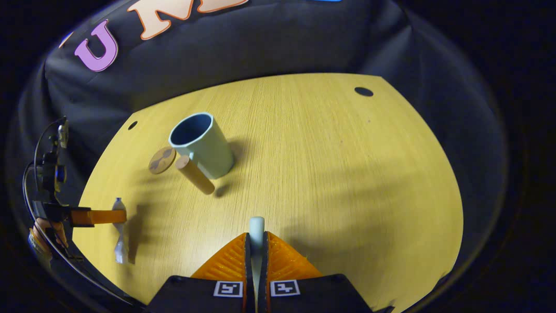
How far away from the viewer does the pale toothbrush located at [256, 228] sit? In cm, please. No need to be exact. approximately 13cm
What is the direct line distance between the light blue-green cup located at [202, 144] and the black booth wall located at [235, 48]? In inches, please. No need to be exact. approximately 17in
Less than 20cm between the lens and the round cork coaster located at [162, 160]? no
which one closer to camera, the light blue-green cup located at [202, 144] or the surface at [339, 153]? the light blue-green cup located at [202, 144]
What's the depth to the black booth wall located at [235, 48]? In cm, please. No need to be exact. approximately 41cm
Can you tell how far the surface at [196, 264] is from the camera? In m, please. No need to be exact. approximately 0.18m
